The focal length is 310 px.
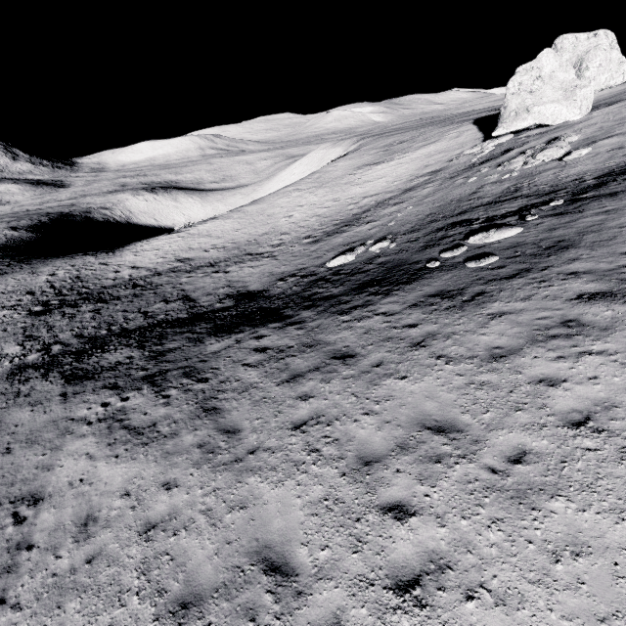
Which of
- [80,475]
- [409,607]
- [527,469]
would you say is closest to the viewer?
[409,607]

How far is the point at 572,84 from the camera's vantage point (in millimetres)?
27422

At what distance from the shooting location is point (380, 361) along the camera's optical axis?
9.33m

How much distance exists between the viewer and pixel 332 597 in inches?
199

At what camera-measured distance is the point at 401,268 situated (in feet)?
49.4

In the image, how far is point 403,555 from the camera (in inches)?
202

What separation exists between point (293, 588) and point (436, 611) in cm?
231

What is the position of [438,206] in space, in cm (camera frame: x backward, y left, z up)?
(-2244, -901, 761)

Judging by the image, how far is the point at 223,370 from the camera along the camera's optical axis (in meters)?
12.6

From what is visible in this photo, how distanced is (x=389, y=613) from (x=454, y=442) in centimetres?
305

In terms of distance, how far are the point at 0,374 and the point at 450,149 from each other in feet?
149

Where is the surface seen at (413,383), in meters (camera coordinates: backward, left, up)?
(-8.05, -2.58, -1.82)

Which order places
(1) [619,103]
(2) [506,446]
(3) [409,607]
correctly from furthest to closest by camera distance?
(1) [619,103] > (2) [506,446] > (3) [409,607]

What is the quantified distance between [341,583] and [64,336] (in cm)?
2583

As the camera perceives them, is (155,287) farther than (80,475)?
Yes

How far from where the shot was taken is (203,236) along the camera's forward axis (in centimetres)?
4366

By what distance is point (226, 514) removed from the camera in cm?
692

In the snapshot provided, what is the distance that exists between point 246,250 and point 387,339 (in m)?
27.7

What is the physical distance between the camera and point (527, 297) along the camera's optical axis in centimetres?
912

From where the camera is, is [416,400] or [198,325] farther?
[198,325]

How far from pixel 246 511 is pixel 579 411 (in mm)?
6996

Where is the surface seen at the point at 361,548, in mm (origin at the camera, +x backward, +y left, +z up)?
(-5445, -842, -4092)

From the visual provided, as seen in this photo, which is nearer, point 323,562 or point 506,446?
point 323,562
